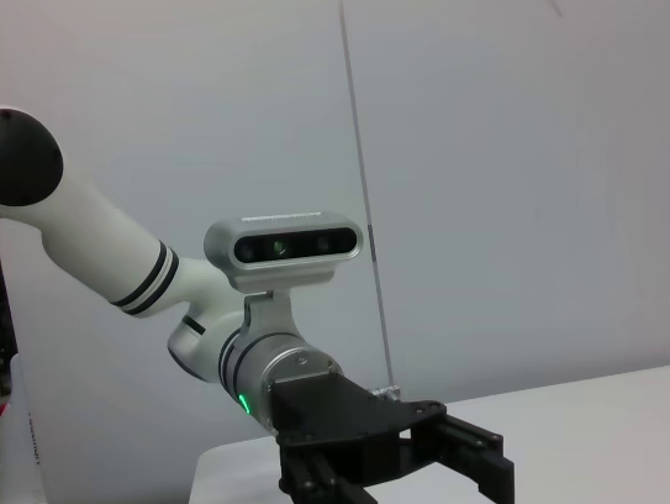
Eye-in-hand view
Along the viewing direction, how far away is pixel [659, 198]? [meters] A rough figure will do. About 0.92 meters.
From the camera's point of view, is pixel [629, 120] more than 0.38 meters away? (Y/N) Y.
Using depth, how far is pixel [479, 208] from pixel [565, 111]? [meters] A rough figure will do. About 0.15 meters.
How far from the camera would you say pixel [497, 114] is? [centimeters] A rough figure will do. About 89 centimeters.
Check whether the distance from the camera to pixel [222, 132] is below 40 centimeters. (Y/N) N.
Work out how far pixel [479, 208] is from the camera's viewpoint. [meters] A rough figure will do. About 0.91 meters.
